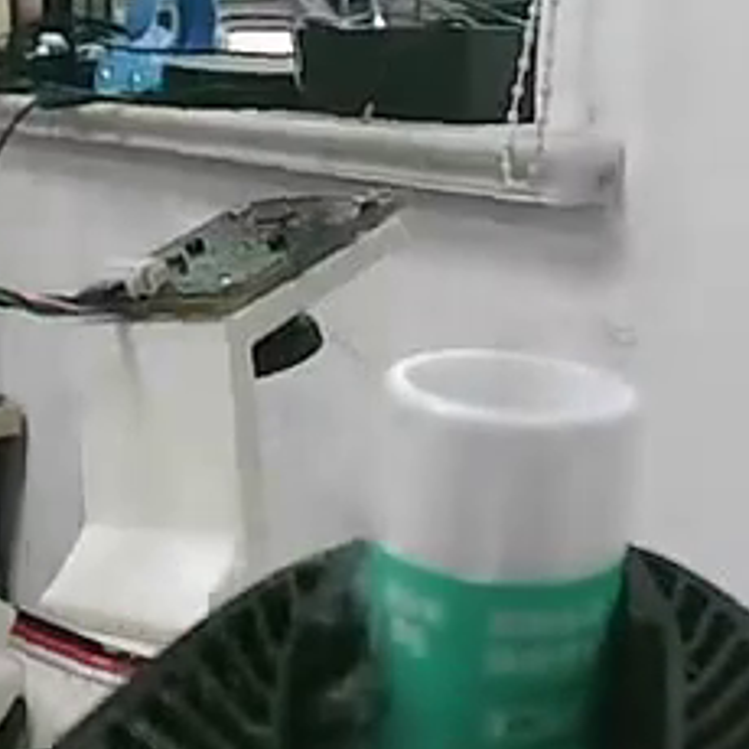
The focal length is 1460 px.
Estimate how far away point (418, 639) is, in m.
0.11
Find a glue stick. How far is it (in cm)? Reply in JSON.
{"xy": [480, 737], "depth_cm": 11.4}
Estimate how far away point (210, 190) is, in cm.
96.6
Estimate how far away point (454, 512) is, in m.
0.11
